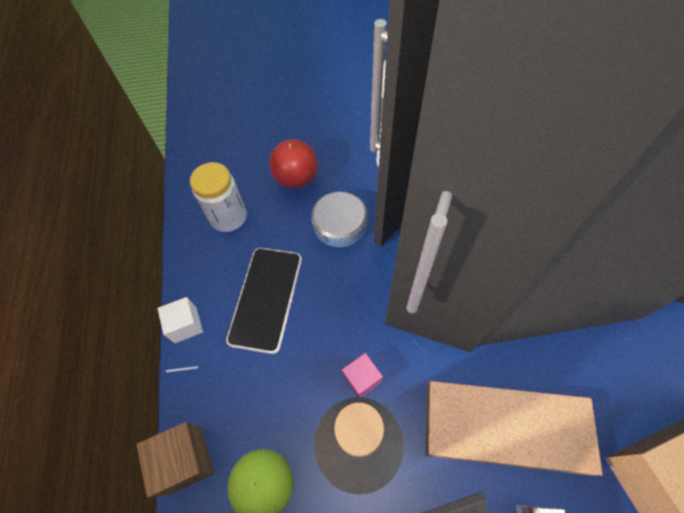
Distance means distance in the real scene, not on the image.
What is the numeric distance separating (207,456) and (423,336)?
1.026 feet

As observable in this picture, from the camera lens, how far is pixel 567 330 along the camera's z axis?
23.33 inches

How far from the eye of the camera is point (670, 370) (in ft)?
1.859

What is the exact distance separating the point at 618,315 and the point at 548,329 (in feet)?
0.295

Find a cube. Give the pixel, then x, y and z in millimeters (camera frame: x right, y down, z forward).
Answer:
(361, 376), at (25, 149, 541)

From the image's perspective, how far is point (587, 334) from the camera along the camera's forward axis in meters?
0.593

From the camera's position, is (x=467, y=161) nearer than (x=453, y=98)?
No

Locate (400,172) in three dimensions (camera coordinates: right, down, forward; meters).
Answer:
(0.072, -0.103, 0.535)

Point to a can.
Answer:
[339,219]

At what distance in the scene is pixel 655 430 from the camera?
21.02 inches

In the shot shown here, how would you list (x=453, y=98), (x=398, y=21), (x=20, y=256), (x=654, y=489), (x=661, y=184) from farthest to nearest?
(x=20, y=256) → (x=654, y=489) → (x=398, y=21) → (x=661, y=184) → (x=453, y=98)

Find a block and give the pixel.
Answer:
[180,320]

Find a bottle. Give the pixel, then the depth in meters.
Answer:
(359, 441), 0.262 meters

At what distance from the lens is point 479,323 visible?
492 mm

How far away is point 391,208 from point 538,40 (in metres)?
0.394

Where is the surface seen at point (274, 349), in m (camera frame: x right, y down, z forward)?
(-0.092, 0.127, 0.589)

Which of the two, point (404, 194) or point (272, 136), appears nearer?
point (404, 194)

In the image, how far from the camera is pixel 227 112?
810 millimetres

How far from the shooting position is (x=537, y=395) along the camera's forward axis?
0.531 metres

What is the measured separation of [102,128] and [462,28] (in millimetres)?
1127

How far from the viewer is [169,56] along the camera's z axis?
0.889 m
